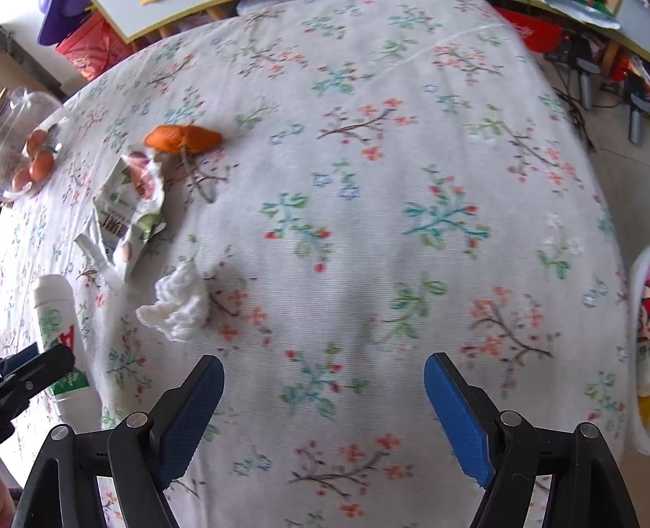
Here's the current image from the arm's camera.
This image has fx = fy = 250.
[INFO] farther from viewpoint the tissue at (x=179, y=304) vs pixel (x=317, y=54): pixel (x=317, y=54)
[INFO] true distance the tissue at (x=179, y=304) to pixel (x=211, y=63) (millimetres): 243
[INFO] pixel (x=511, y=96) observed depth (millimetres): 142
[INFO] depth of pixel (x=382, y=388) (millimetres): 124
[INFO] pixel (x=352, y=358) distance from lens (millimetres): 130
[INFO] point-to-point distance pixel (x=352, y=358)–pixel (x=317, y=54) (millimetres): 234
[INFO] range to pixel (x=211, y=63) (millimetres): 205
